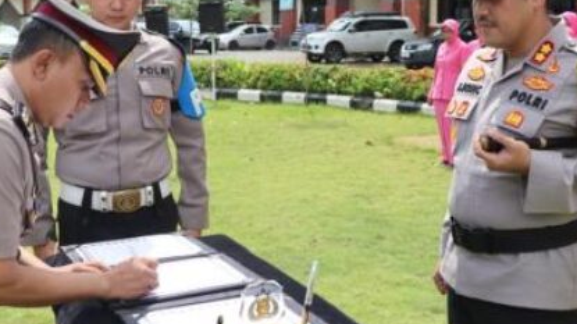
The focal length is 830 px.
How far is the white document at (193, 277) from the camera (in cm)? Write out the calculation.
Opposite edges: (146, 295), (255, 278)
True size ≈ 26.6 cm
Size in the image = √((255 − 146)² + (295 − 278)²) = 110 px
Distance from the camera = focal length × true size / size in the image = 830 × 26.6 / 110 = 200.7 cm
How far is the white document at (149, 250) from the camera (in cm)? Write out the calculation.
Opposite edges: (67, 257), (204, 243)
True size ≈ 37.4 cm
Size in the image = √((204 − 67)² + (257 − 243)²) = 138 px
Distance from the camera = focal length × true size / size in the image = 830 × 37.4 / 138 = 224.9 cm
